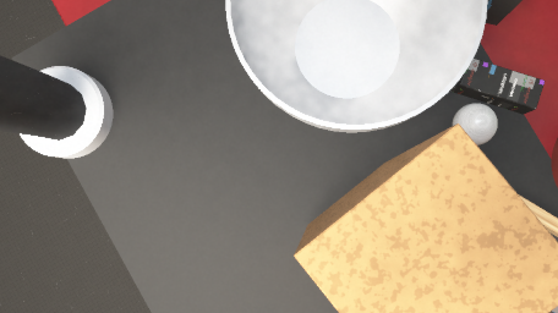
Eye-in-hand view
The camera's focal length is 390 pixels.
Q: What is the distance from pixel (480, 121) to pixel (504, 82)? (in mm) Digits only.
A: 51
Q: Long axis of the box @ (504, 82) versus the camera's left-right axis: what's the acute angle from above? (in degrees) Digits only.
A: 19
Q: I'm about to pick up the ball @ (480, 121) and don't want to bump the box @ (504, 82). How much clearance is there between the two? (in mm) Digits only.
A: 10
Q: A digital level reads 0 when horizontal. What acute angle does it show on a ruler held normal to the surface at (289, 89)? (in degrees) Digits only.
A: 36
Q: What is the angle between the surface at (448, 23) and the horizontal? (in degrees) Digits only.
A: 66
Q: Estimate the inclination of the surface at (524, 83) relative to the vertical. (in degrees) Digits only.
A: 90
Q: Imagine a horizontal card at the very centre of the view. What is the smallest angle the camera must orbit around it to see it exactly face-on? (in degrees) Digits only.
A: 8
